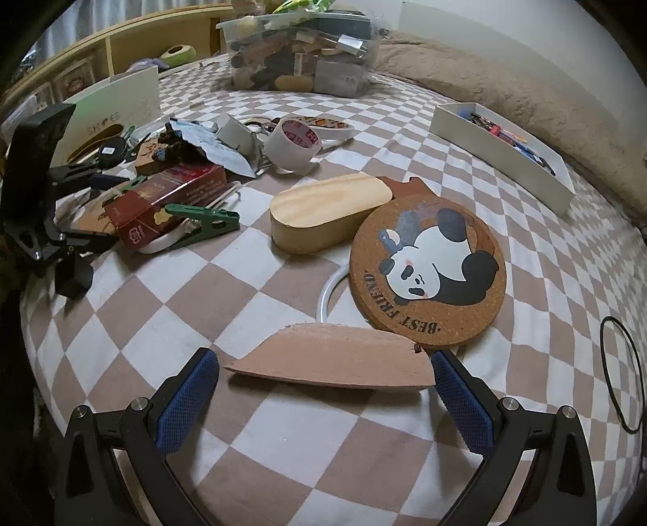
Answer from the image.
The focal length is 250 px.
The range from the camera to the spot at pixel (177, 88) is 0.46 m.
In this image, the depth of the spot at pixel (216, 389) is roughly 0.10 m.
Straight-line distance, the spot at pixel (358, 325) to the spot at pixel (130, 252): 0.16 m.
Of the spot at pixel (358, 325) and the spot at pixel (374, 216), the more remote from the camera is the spot at pixel (374, 216).
